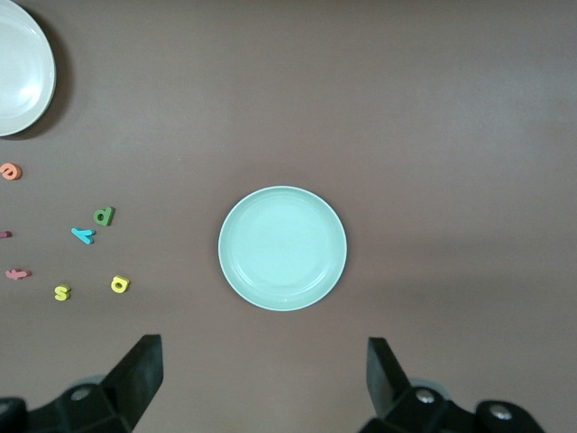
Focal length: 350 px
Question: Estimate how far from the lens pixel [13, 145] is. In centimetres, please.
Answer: 54.5

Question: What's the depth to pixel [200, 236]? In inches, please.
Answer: 22.2

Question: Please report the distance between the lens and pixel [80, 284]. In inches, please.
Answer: 22.8

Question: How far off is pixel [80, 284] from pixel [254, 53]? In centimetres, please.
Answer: 46.8

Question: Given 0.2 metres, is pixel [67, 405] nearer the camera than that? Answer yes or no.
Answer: Yes.

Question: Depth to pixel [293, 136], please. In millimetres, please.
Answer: 539

